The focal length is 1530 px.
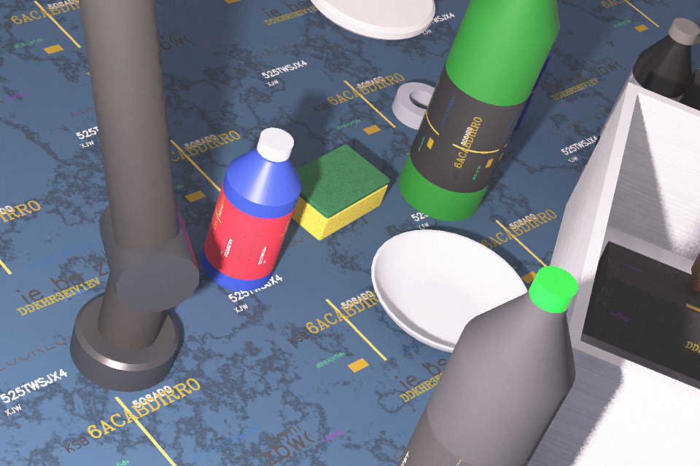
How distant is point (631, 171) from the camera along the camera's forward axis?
1.570 m

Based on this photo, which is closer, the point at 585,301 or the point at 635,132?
the point at 585,301

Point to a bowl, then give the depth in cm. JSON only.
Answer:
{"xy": [440, 284], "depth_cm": 147.8}

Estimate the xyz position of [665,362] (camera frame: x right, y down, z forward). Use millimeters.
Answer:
(297, 122, 1438)

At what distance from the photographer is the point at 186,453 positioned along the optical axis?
4.104 feet

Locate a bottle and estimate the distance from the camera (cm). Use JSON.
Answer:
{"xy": [252, 214], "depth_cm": 133.8}

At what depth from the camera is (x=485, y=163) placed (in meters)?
1.510

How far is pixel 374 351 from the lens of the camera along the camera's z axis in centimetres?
139.4

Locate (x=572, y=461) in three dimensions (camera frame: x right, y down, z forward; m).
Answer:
(0.189, 0.194, 1.295)

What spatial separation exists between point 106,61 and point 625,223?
737mm

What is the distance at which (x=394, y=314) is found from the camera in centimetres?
141.8

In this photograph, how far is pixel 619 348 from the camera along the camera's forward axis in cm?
148.5

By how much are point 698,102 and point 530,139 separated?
186 millimetres

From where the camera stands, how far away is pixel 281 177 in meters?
1.331

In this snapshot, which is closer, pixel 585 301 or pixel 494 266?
pixel 585 301

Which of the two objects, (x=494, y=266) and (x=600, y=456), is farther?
(x=494, y=266)

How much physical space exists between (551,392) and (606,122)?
68.6 cm

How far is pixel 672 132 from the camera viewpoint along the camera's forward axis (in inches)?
60.19

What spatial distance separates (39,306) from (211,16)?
0.499 m
